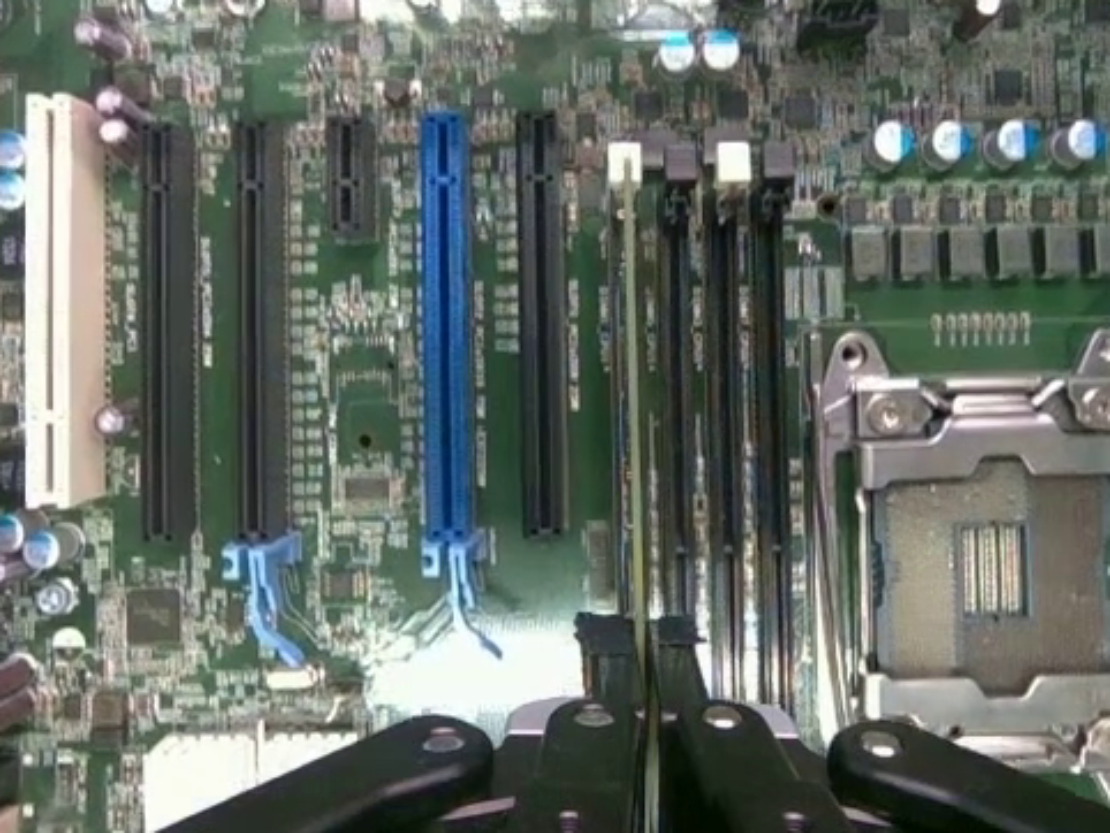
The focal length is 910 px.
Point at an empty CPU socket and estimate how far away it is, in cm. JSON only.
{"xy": [998, 553], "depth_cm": 19.3}
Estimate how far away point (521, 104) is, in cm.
20.1
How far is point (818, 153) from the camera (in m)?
0.200
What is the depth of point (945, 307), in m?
0.198
